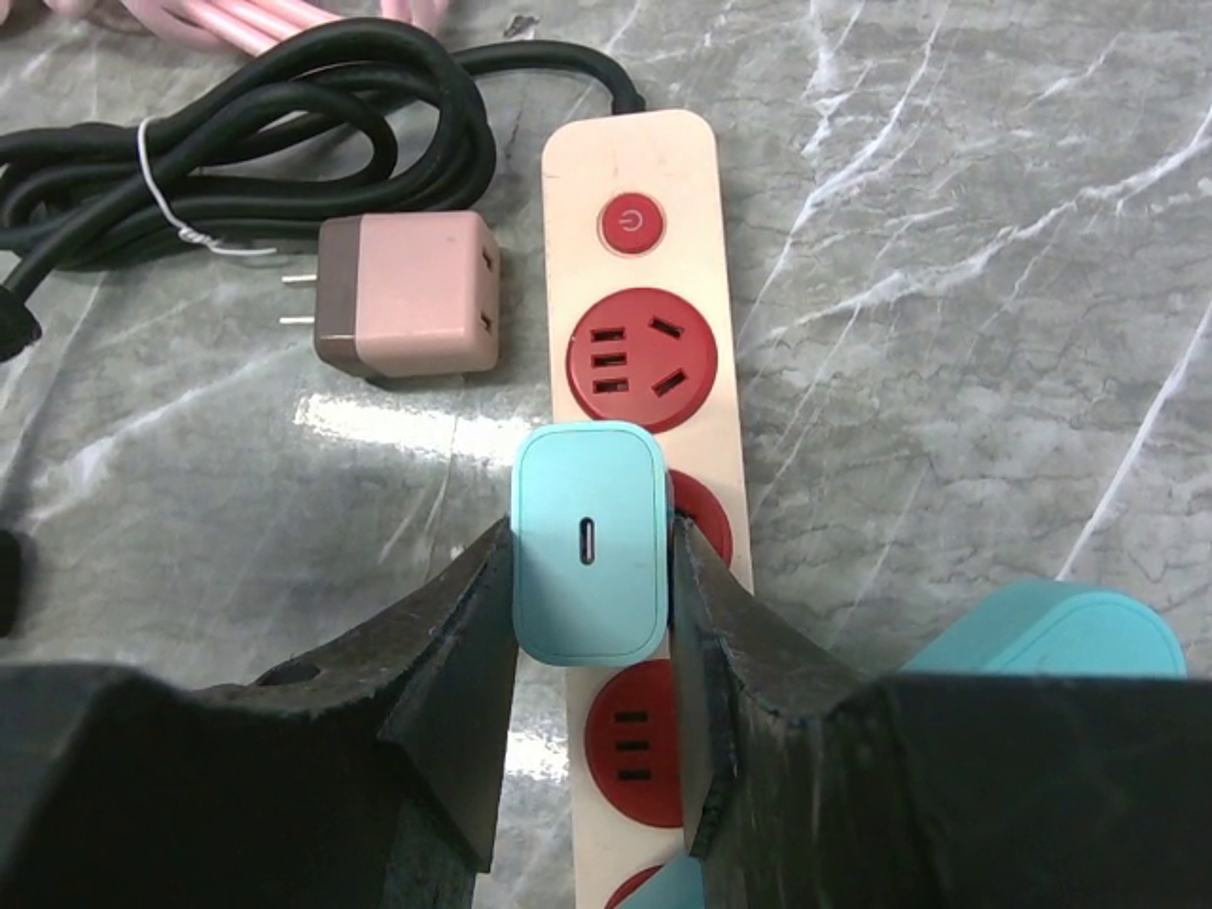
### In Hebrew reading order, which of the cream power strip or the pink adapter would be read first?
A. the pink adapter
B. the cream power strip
B. the cream power strip

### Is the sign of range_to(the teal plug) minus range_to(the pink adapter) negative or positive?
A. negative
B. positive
A. negative

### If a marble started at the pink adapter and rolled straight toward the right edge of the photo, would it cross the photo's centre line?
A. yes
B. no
A. yes

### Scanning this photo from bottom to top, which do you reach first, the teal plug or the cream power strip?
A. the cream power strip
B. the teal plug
B. the teal plug

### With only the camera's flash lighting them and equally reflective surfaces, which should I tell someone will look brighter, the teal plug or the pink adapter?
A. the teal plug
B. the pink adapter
A. the teal plug

